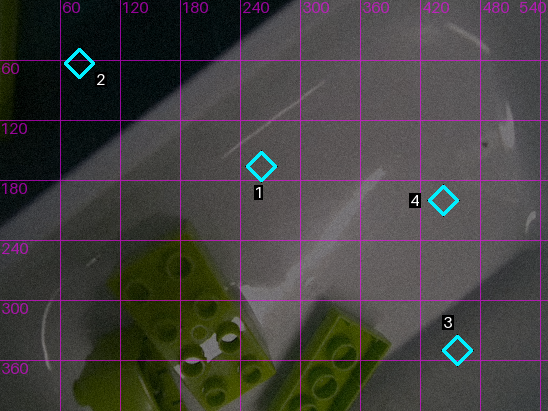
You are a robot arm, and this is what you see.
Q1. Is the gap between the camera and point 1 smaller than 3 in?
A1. no

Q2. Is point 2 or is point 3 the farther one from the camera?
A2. point 3

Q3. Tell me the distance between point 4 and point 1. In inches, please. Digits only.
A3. 3.2

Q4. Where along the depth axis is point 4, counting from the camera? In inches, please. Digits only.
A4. 6.2

